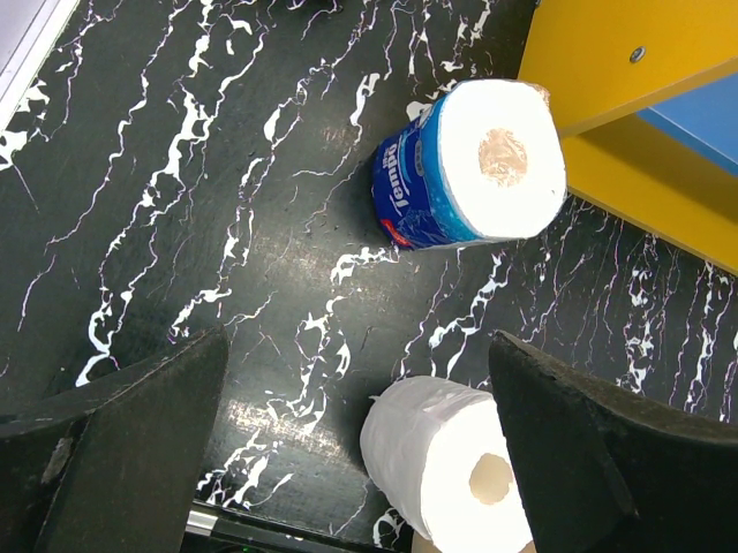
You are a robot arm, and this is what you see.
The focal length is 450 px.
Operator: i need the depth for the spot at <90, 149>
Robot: 306 mm, roughly.
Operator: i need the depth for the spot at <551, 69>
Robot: 386 mm, roughly.
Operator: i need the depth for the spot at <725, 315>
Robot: 546 mm, roughly.
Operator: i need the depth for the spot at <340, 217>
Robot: 371 mm, roughly.
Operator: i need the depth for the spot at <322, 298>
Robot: 365 mm, roughly.
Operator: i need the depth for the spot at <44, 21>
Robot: 298 mm, roughly.
